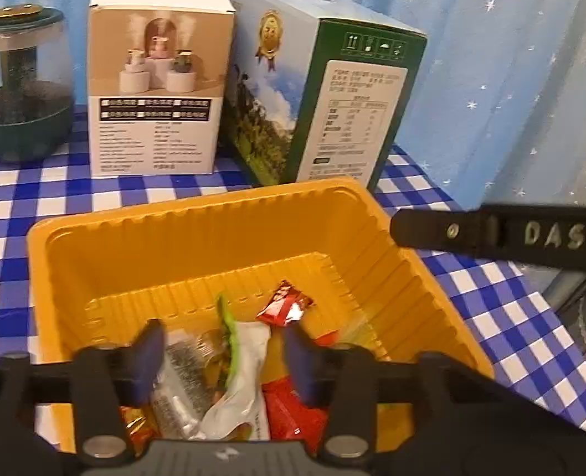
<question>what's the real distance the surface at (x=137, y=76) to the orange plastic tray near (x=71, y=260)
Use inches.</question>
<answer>7.4 inches.</answer>
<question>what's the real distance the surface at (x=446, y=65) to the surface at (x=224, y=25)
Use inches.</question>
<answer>20.9 inches.</answer>
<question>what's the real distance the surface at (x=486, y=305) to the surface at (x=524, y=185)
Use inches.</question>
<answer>26.2 inches.</answer>
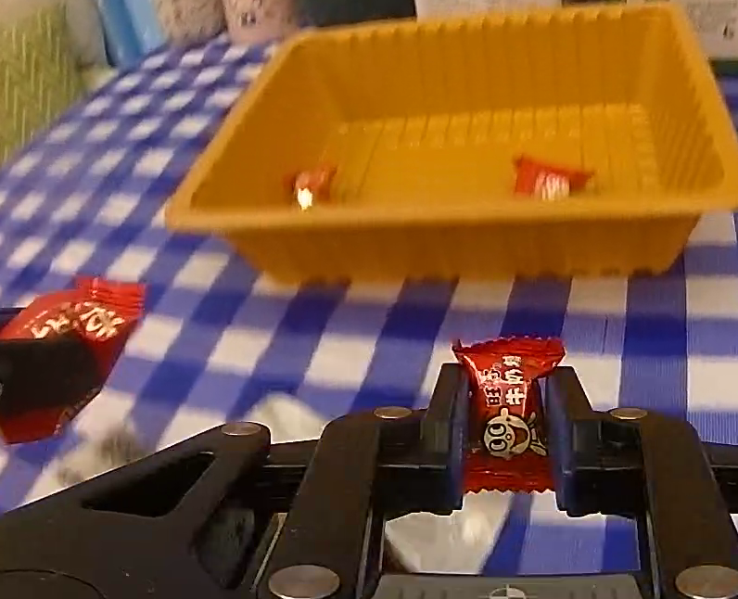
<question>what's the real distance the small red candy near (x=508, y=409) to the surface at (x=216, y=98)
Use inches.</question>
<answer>20.9 inches.</answer>
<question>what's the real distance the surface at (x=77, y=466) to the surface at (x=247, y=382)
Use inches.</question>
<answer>3.6 inches.</answer>
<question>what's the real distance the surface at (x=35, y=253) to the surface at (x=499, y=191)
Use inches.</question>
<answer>12.9 inches.</answer>
